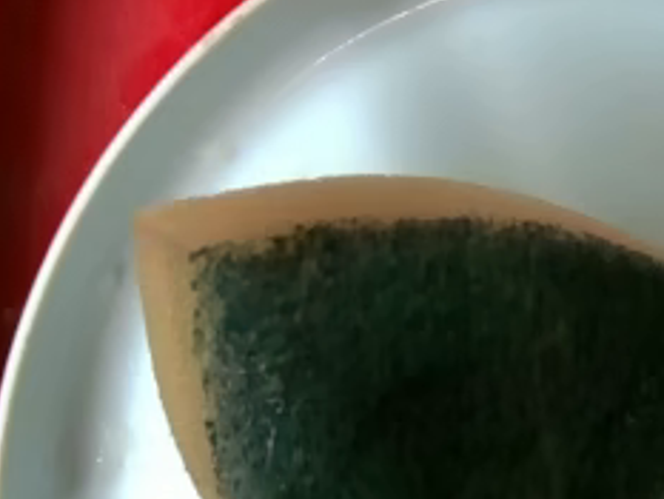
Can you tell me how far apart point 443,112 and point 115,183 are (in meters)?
0.049

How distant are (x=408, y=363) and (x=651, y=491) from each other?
2.9cm

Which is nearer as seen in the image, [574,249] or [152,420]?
[574,249]

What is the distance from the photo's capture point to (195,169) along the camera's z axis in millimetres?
136

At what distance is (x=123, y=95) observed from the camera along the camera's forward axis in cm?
13.6

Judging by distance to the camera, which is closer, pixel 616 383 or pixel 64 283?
pixel 616 383

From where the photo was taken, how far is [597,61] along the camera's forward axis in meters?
0.142

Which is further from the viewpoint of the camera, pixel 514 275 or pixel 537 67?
pixel 537 67

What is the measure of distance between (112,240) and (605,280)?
74mm

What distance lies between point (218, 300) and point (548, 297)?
29 millimetres

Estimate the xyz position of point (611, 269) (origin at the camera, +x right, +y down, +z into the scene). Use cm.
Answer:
(2.6, 0.2, 8.3)

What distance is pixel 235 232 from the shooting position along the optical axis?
8.5 cm

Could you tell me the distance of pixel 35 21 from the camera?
0.435 feet

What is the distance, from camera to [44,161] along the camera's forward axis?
13.5cm

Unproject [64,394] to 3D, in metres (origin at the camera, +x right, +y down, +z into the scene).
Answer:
(-0.037, 0.021, 0.136)

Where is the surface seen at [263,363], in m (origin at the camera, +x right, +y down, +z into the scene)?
(-0.005, 0.010, 0.079)

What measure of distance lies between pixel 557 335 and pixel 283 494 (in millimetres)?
28

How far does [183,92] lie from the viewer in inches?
5.03

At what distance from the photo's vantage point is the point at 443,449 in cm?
7.8

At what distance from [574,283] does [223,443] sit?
34 mm

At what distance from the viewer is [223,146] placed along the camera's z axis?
137 millimetres
